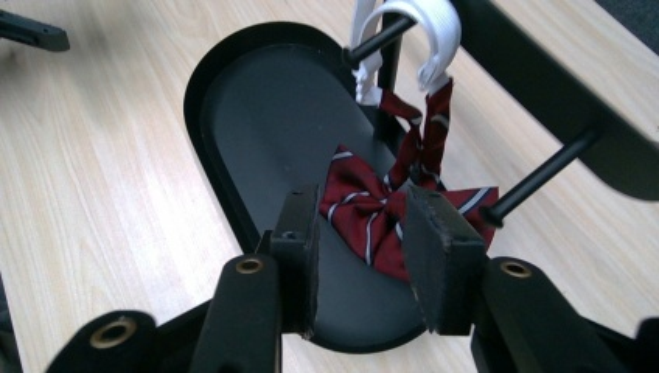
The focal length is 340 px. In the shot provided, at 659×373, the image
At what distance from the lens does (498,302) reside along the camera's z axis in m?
0.061

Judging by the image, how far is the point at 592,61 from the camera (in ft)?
1.027

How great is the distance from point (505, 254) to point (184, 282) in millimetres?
259

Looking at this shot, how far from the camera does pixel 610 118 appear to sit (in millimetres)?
92

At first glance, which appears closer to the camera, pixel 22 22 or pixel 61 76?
pixel 22 22

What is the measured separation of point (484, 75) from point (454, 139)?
0.074m

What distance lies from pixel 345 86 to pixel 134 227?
0.747 ft

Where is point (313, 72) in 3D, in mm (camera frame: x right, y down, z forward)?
(-15, -110, 326)

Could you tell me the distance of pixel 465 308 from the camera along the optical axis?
0.073 m

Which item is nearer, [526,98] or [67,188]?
[526,98]

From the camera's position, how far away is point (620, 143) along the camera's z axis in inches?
3.71

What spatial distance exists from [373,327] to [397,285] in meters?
0.036

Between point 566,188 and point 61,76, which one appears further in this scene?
point 61,76

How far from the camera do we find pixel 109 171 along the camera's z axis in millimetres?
313

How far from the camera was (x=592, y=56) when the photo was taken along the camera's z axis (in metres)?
0.315

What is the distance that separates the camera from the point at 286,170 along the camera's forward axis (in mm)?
297

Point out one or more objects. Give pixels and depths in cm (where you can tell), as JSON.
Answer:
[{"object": "bow tie", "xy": [366, 210]}, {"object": "white hook", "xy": [443, 31], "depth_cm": 11.2}]

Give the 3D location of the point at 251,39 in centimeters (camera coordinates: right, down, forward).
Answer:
(-7.6, -14.2, 32.6)
